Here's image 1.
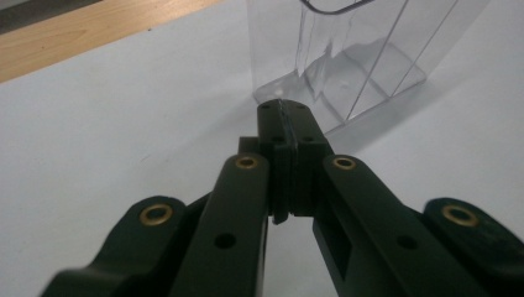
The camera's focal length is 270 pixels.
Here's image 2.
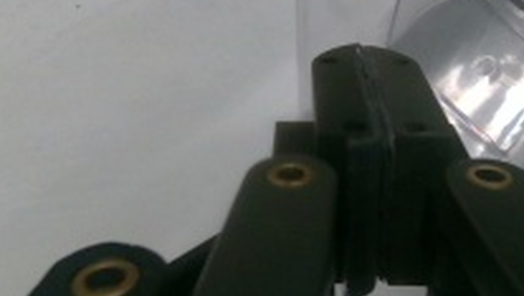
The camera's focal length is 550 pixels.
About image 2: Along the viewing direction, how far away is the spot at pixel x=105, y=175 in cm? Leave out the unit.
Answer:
16.6
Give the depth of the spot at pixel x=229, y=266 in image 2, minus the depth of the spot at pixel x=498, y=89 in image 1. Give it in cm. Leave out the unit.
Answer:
-13.1
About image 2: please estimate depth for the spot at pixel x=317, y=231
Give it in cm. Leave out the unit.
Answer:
6.9
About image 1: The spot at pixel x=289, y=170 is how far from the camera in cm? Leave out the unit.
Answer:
9.0
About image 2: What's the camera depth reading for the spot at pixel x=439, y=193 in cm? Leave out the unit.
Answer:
8.0
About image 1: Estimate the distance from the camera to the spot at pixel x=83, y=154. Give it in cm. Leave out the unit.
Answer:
17.5
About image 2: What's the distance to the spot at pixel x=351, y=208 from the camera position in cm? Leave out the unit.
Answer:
8.8
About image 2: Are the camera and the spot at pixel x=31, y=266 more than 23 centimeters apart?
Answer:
no
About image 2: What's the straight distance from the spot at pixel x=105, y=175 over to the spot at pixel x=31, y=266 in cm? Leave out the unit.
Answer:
3.1
